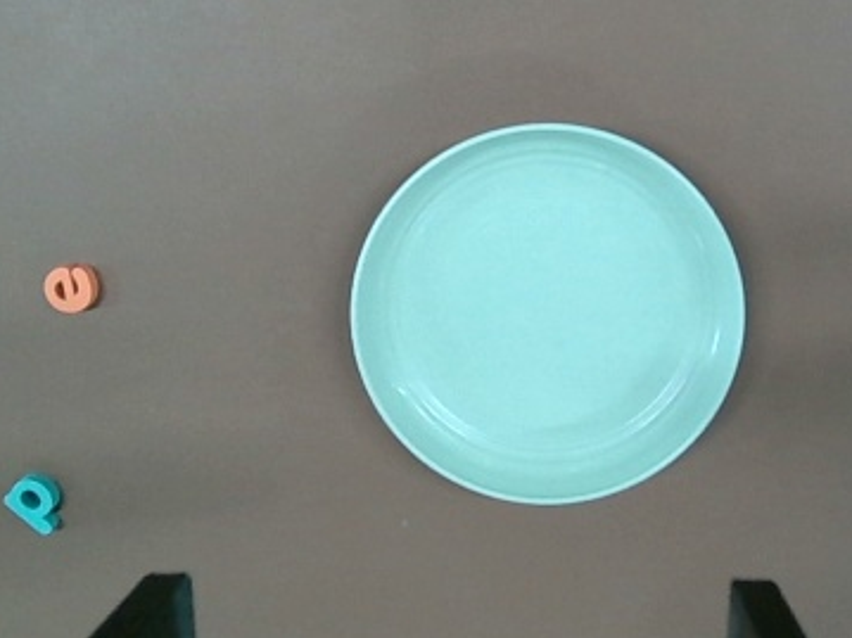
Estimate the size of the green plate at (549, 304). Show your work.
Actual size ≈ 19.9 cm
Edges: (352, 314), (744, 314)
Size in pixels = 744 - 352 = 392 px
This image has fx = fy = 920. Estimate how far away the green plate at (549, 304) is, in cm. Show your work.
Distance = focal length × actual size / size in pixels = 920 × 19.9 / 392 = 46.7 cm
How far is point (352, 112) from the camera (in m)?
0.47
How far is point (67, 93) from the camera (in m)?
0.47
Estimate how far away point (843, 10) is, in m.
0.45
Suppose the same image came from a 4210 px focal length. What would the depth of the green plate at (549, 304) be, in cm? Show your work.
Distance = focal length × actual size / size in pixels = 4210 × 19.9 / 392 = 213.7 cm
